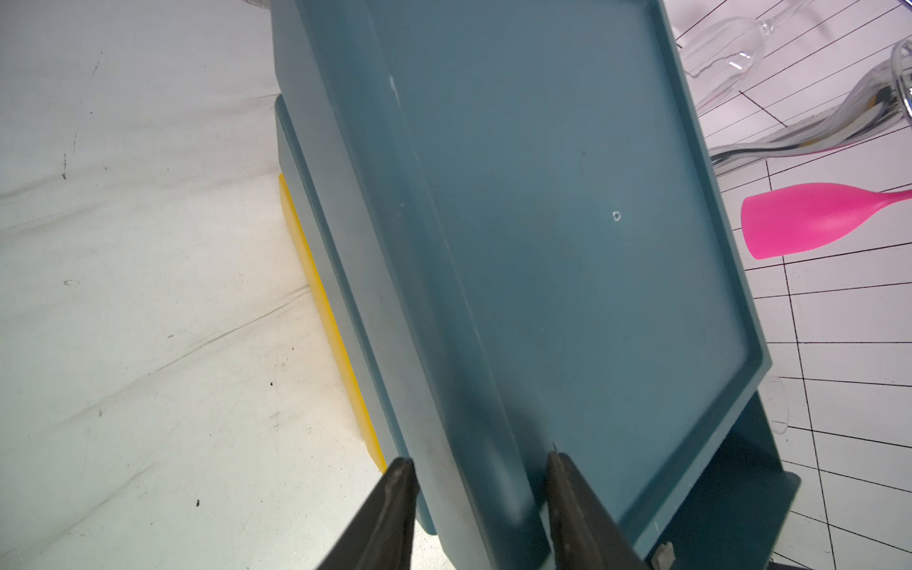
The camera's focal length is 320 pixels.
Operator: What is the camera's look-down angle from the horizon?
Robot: 60°
